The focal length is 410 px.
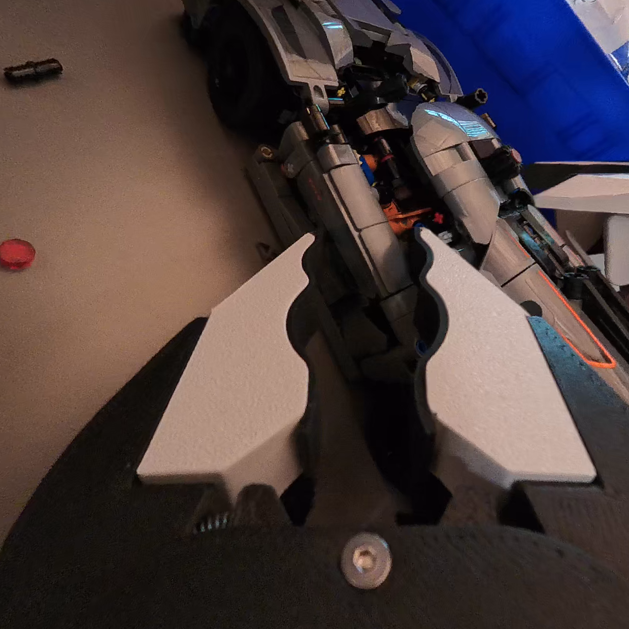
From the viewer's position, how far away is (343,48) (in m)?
0.154

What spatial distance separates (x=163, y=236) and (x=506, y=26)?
0.230 m

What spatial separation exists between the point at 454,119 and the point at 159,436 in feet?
0.493

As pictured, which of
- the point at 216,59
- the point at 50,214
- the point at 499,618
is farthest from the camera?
the point at 216,59

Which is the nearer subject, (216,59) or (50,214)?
(50,214)

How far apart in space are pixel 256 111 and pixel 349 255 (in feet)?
0.235

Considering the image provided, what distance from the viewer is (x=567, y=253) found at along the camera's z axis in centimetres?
15.1

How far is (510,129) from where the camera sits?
0.872 feet

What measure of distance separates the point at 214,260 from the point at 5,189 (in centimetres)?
6.2

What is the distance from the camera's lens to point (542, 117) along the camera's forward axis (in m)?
0.248

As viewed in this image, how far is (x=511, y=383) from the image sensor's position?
0.244ft

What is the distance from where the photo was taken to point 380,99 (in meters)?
0.143

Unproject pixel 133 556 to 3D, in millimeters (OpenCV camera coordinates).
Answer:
(-23, 31, 60)

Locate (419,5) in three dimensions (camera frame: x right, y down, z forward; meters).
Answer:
(0.065, -0.194, 0.231)

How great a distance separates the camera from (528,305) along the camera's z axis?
5.07 inches

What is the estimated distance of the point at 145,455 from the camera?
0.072 m

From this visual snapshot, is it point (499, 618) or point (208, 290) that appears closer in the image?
point (499, 618)

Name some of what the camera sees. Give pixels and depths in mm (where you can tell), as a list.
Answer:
- grey lego car (356, 158)
- black wheel (235, 73): 162 mm
- black pin (33, 70): 140 mm
- blue bin (488, 0): 211 mm
- red round stud (17, 254): 125 mm
